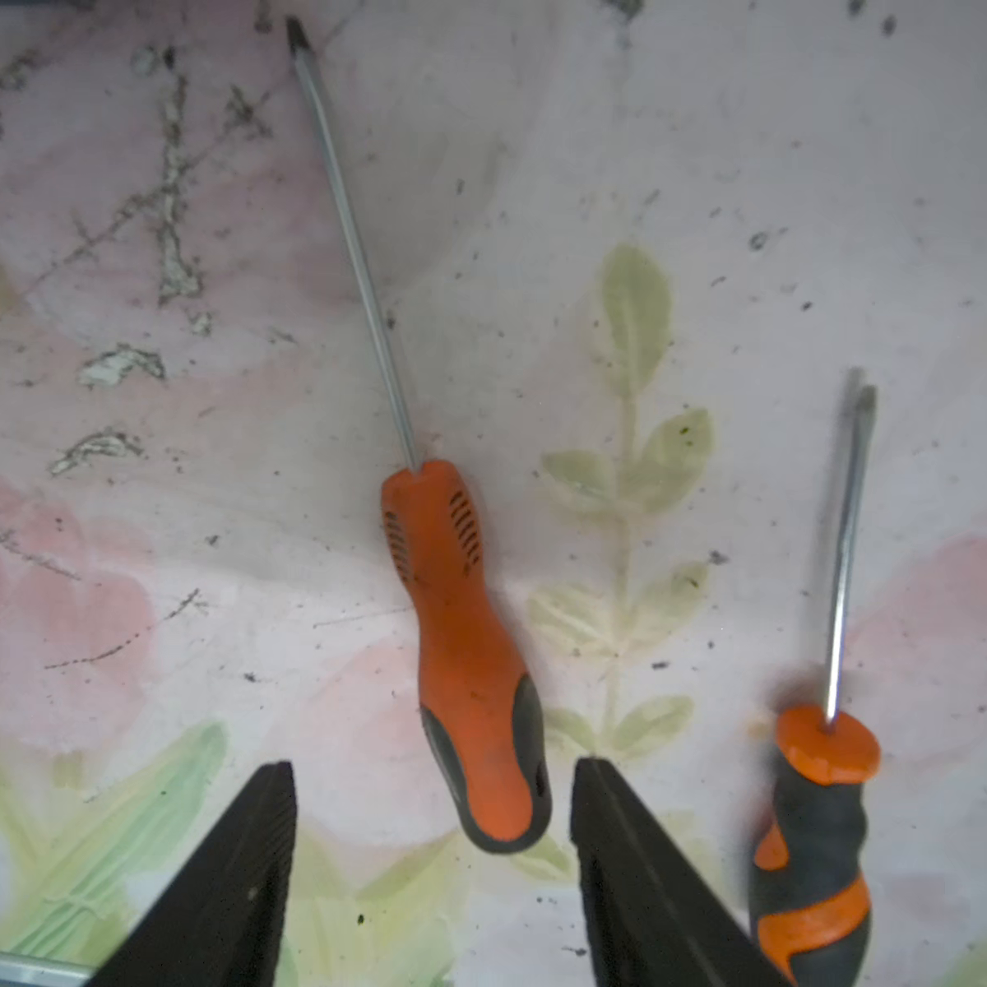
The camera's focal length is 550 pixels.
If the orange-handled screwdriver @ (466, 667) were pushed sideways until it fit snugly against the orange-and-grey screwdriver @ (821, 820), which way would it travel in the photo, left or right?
Right.
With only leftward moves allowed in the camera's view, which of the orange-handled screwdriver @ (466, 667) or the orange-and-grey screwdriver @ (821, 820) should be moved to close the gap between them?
The orange-and-grey screwdriver.
